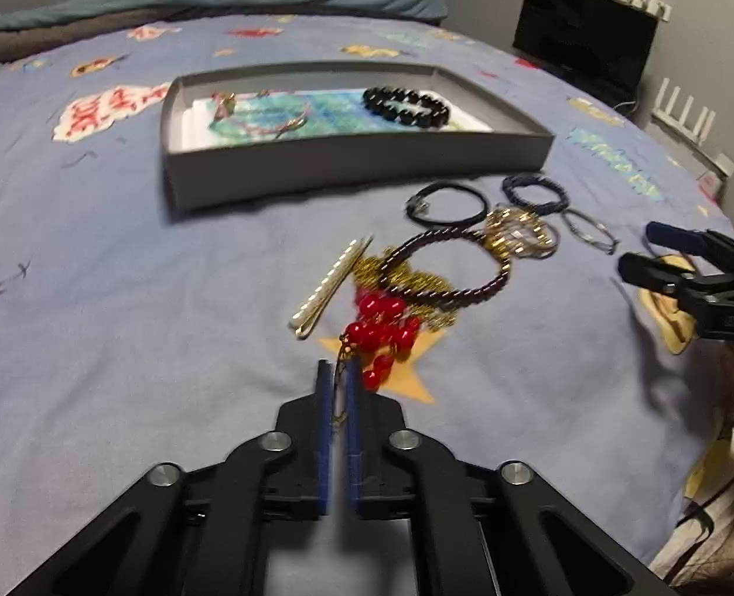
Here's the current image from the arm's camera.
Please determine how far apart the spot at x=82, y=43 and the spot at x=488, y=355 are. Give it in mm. About 1092mm
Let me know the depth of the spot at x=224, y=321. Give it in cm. About 13.4cm
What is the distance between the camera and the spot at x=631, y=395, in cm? About 14.1cm
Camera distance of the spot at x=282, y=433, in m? About 0.079m
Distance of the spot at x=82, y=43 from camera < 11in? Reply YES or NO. NO
